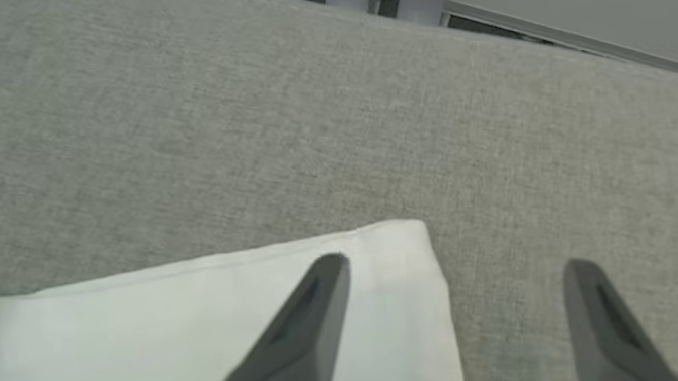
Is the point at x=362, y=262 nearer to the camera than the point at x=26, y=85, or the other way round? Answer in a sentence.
It looks like the point at x=362, y=262 is nearer.
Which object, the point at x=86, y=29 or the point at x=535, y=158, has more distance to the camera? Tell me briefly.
Looks like the point at x=86, y=29.
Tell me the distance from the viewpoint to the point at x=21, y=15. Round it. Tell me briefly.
About 20 centimetres.
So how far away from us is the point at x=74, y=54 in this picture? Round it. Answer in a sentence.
The camera is 19 centimetres from the point at x=74, y=54.
